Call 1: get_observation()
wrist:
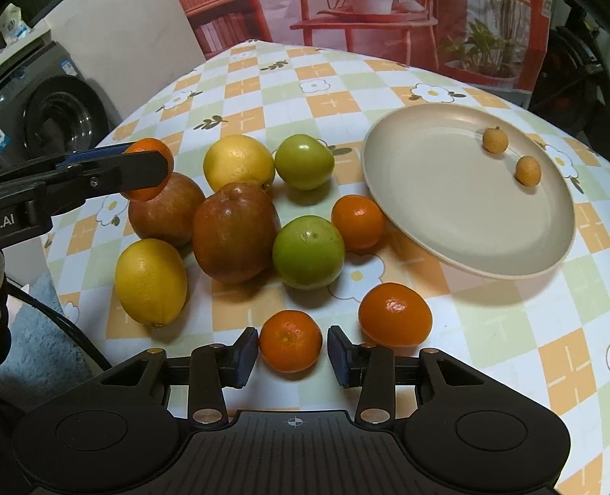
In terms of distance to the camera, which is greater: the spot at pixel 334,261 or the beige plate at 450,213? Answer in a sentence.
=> Comparing how far the spot at pixel 334,261 and the beige plate at 450,213 are from the camera, the farther is the beige plate at 450,213.
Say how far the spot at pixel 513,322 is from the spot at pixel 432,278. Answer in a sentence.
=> The distance separating the spot at pixel 513,322 and the spot at pixel 432,278 is roughly 69 mm.
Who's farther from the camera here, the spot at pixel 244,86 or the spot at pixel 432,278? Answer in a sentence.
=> Measured from the camera, the farther of the spot at pixel 244,86 and the spot at pixel 432,278 is the spot at pixel 244,86.
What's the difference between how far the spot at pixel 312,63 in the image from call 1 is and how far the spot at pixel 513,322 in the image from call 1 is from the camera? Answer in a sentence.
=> From the viewpoint, the spot at pixel 312,63 in the image from call 1 is farther than the spot at pixel 513,322 in the image from call 1 by approximately 217 mm.
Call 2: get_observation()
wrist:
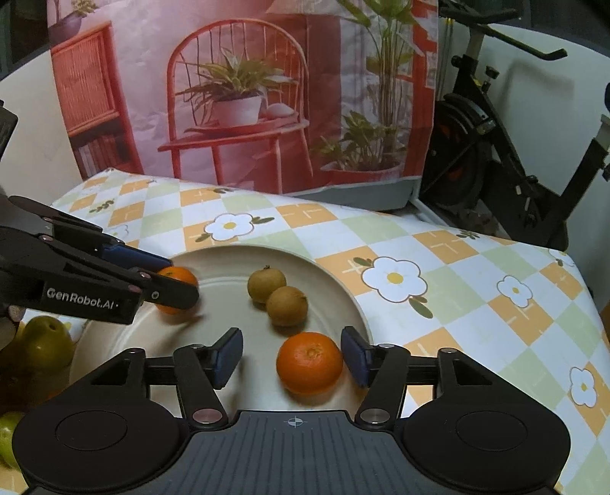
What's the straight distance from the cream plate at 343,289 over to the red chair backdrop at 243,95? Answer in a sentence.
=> The estimated distance from the red chair backdrop at 243,95 to the cream plate at 343,289 is 731 mm.
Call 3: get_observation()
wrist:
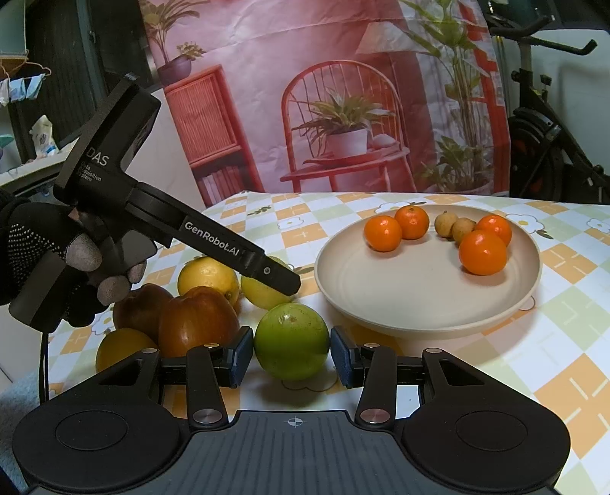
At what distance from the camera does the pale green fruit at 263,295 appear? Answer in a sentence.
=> The distance between the lens and the pale green fruit at 263,295 is 241 mm.
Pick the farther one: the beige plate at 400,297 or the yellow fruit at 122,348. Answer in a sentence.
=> Between the beige plate at 400,297 and the yellow fruit at 122,348, the more distant from the lens is the beige plate.
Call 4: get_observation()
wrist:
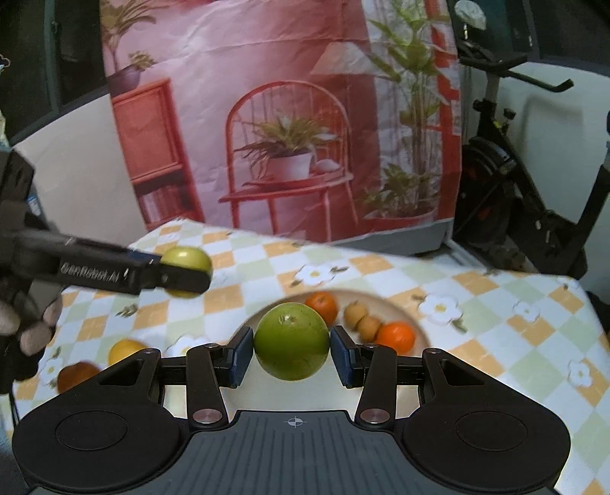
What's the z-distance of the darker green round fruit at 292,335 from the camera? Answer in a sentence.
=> Along the camera's viewing axis, the darker green round fruit at 292,335 is 128 mm out.
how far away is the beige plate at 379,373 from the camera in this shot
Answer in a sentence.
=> Looking through the camera, the beige plate at 379,373 is about 78 mm away.
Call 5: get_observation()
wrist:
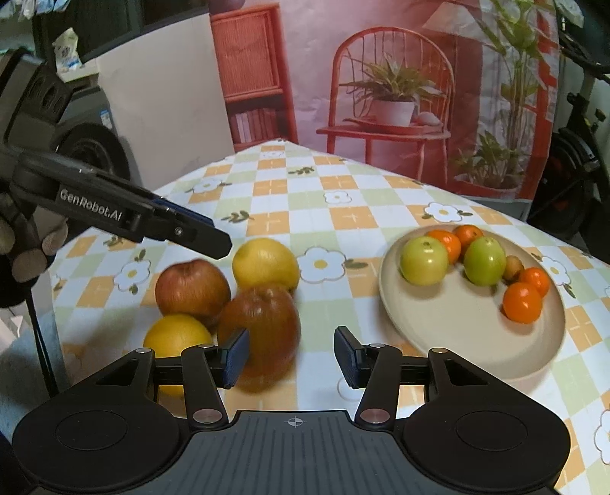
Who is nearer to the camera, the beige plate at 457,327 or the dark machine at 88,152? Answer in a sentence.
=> Weighing the beige plate at 457,327 against the dark machine at 88,152 for camera distance, the nearer is the beige plate.
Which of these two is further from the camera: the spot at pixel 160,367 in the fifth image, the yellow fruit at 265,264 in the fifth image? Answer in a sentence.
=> Looking at the spot at pixel 160,367 in the fifth image and the yellow fruit at 265,264 in the fifth image, the one further back is the yellow fruit at 265,264 in the fifth image.
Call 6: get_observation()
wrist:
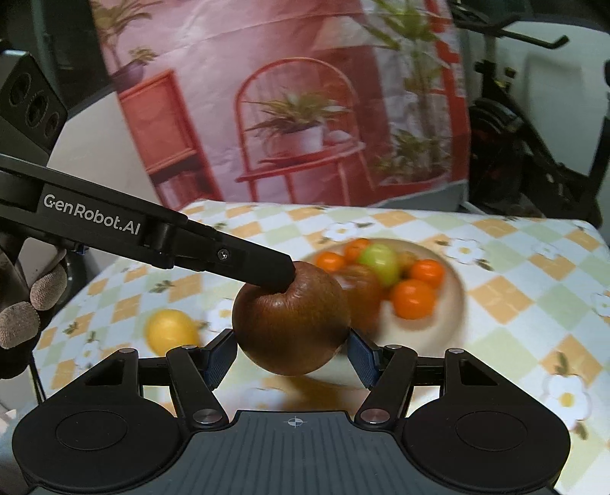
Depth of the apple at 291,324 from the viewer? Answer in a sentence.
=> The distance from the camera to the apple at 291,324 is 119 mm.
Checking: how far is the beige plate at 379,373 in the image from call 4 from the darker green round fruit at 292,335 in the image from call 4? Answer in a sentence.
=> From the beige plate at 379,373 in the image from call 4 to the darker green round fruit at 292,335 in the image from call 4 it is 56 mm.
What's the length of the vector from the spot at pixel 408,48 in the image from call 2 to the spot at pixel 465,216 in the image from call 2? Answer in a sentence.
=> The distance of the spot at pixel 408,48 in the image from call 2 from the spot at pixel 465,216 in the image from call 2 is about 732 mm.
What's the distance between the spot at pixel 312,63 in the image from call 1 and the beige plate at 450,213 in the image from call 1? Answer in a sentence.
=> The real-world distance between the spot at pixel 312,63 in the image from call 1 and the beige plate at 450,213 in the image from call 1 is approximately 340 mm.
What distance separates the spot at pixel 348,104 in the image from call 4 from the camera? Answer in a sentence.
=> Looking through the camera, the spot at pixel 348,104 in the image from call 4 is about 805 mm away.
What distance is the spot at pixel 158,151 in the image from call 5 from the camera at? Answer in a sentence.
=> Looking through the camera, the spot at pixel 158,151 in the image from call 5 is about 1152 mm away.
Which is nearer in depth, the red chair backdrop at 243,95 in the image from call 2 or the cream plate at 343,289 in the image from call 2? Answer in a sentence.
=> Comparing the red chair backdrop at 243,95 in the image from call 2 with the cream plate at 343,289 in the image from call 2, the nearer to the camera is the cream plate.
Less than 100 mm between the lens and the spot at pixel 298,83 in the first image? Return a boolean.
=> false
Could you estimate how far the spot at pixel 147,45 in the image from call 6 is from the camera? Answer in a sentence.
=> The distance between the lens and the spot at pixel 147,45 in the image from call 6 is 583 mm.
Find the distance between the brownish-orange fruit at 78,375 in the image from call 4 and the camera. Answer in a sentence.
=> The range from the camera to the brownish-orange fruit at 78,375 in the image from call 4 is 209 mm.
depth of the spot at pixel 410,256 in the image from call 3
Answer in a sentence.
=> Looking through the camera, the spot at pixel 410,256 in the image from call 3 is about 252 mm away.
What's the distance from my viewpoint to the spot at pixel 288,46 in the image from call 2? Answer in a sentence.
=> The distance between the camera and the spot at pixel 288,46 in the image from call 2 comes out to 627 mm.
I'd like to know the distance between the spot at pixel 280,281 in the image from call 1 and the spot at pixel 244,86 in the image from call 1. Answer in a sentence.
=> Taking depth into account, the spot at pixel 280,281 in the image from call 1 and the spot at pixel 244,86 in the image from call 1 are 326 mm apart.
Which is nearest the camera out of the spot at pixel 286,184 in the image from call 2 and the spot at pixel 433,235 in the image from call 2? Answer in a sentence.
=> Out of the spot at pixel 286,184 in the image from call 2 and the spot at pixel 433,235 in the image from call 2, closest to the camera is the spot at pixel 433,235 in the image from call 2.
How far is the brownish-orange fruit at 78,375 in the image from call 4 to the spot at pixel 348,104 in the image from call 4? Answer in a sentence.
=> The estimated distance from the spot at pixel 348,104 in the image from call 4 to the brownish-orange fruit at 78,375 in the image from call 4 is 958 mm.
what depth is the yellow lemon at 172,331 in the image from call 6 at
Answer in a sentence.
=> The distance between the camera and the yellow lemon at 172,331 in the image from call 6 comes out to 253 mm.
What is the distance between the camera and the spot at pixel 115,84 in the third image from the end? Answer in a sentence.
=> The spot at pixel 115,84 in the third image from the end is at a depth of 609 mm.
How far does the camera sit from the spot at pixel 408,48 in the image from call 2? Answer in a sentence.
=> The image puts the spot at pixel 408,48 in the image from call 2 at a depth of 684 mm.
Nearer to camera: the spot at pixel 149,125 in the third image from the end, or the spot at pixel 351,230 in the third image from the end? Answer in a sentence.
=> Of the spot at pixel 149,125 in the third image from the end and the spot at pixel 351,230 in the third image from the end, the camera is closer to the spot at pixel 149,125 in the third image from the end.
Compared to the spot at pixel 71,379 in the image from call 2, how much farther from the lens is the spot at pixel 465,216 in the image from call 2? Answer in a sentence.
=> The camera's distance to the spot at pixel 465,216 in the image from call 2 is greater than its distance to the spot at pixel 71,379 in the image from call 2 by 928 mm.
